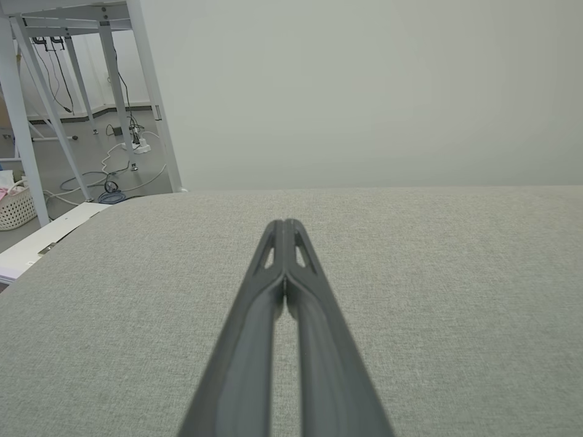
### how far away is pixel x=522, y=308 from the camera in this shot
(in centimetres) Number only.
26.3

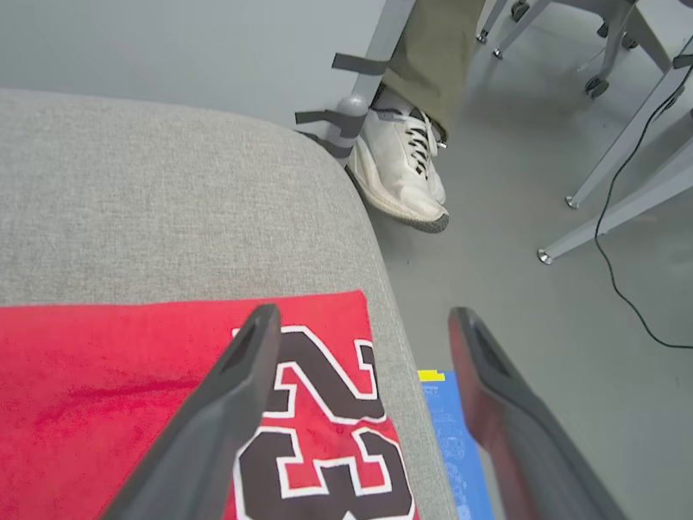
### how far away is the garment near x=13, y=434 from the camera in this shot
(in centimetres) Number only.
14.7

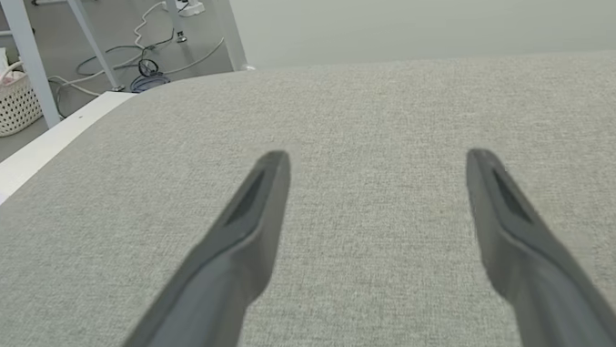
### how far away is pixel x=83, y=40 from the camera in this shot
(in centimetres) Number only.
190.1

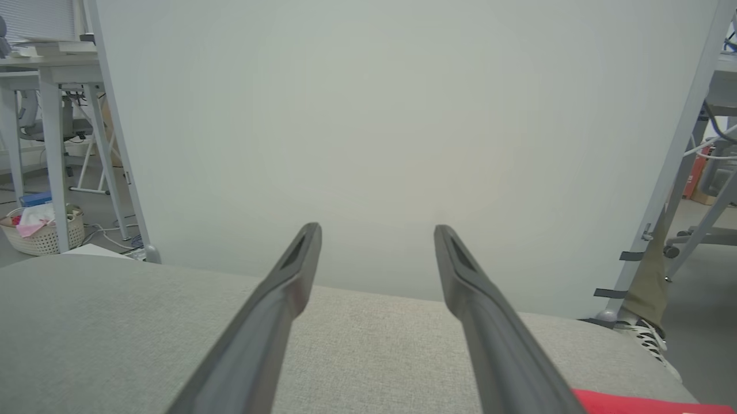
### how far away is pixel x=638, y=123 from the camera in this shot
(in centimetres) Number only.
46.9

